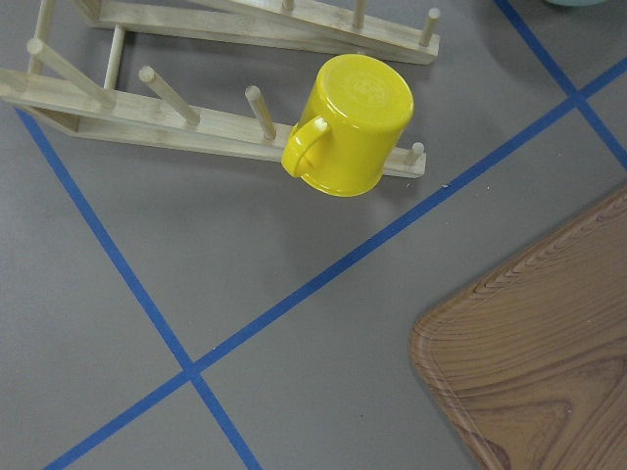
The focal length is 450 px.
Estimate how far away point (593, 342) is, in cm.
36.2
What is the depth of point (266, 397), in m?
0.376
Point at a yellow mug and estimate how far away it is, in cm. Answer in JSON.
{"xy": [358, 113], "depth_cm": 27.7}
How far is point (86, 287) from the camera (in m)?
0.388
